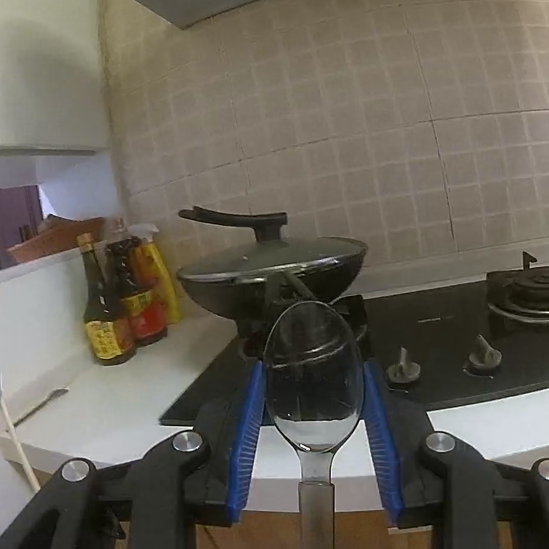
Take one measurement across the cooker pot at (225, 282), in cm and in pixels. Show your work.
True span ≈ 25.0 cm
Edges: (193, 262), (358, 273)
Span in the image = √((358 − 193)² + (273 − 262)²) = 165 px
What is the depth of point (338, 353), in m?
0.13
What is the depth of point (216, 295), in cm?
51.4
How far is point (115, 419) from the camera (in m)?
0.46
